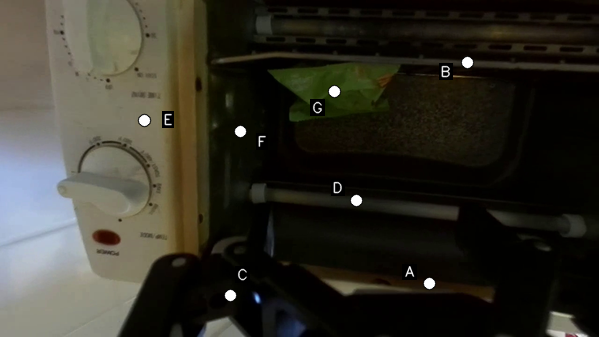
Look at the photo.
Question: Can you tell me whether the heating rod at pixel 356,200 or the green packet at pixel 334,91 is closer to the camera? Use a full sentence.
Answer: Between the green packet at pixel 334,91 and the heating rod at pixel 356,200, the nearer to the camera turns out to be the green packet.

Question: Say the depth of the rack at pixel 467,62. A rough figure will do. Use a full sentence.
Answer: The distance from the camera to the rack at pixel 467,62 is 0.18 m.

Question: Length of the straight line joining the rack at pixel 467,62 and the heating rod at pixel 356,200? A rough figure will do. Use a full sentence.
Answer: Between the rack at pixel 467,62 and the heating rod at pixel 356,200, the distance is 0.14 m.

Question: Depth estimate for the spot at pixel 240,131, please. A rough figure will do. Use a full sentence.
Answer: From the lens, the spot at pixel 240,131 is about 0.25 m away.

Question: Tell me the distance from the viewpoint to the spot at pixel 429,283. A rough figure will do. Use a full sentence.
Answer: The estimated depth of the spot at pixel 429,283 from the camera is 0.19 m.

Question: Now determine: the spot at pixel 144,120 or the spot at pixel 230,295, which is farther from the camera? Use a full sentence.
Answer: Of the spot at pixel 144,120 and the spot at pixel 230,295, the one with the larger depth is the spot at pixel 144,120.

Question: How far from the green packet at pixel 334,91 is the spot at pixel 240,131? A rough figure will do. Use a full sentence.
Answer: Measured point to point, the spot at pixel 240,131 and the green packet at pixel 334,91 are 0.07 m apart.

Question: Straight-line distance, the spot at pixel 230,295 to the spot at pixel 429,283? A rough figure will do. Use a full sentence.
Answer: The direct distance between the spot at pixel 230,295 and the spot at pixel 429,283 works out to 0.12 m.

